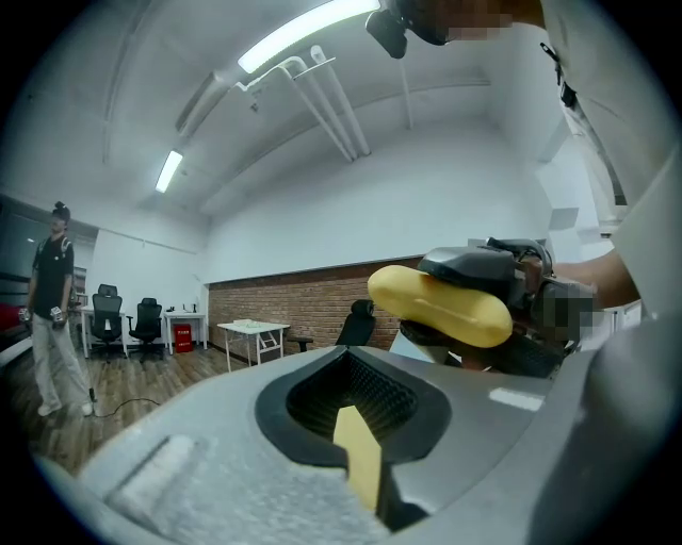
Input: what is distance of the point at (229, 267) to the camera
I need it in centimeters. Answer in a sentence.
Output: From the lens, the point at (229, 267) is about 257.5 cm away.
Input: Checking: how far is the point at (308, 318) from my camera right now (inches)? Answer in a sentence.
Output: The point at (308, 318) has a depth from the camera of 73.4 in.
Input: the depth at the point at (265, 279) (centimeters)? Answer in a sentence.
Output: The depth of the point at (265, 279) is 228.8 cm.
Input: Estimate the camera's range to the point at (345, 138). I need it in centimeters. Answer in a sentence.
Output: The distance between the lens and the point at (345, 138) is 150.6 cm.
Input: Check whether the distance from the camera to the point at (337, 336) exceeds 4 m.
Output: no
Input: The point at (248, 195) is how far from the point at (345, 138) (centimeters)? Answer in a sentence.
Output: The direct distance between the point at (345, 138) and the point at (248, 195) works out to 219.5 cm.
